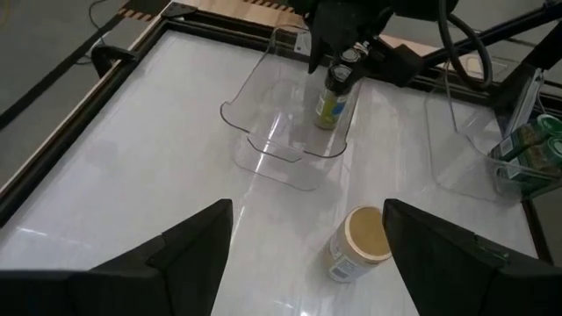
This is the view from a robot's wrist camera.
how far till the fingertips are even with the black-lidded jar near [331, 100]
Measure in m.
Approximately 0.37 meters
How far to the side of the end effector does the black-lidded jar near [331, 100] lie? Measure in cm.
7 centimeters right
